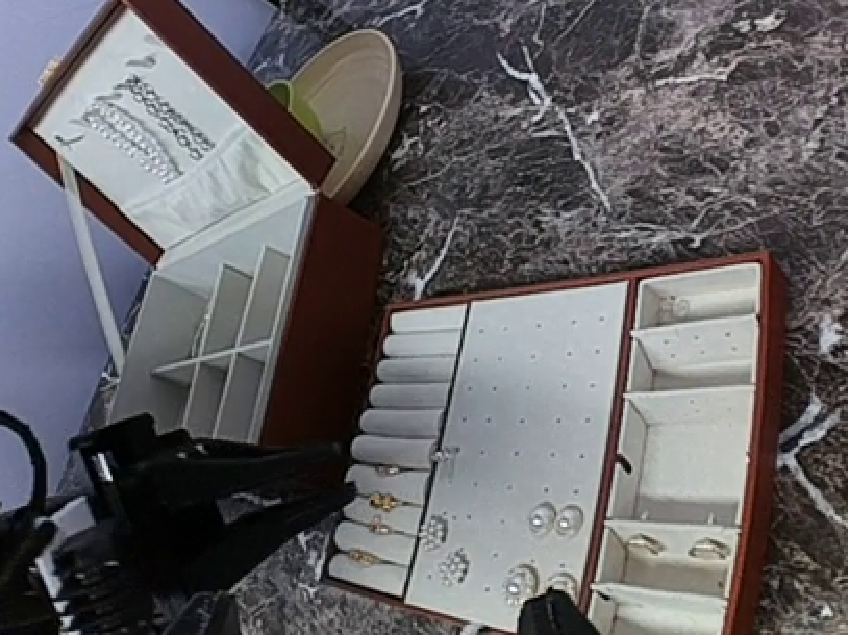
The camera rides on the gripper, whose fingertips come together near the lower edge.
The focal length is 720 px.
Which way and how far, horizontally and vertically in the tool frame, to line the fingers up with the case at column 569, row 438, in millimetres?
76 millimetres right and 93 millimetres down

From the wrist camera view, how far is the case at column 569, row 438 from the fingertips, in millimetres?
About 195 millimetres

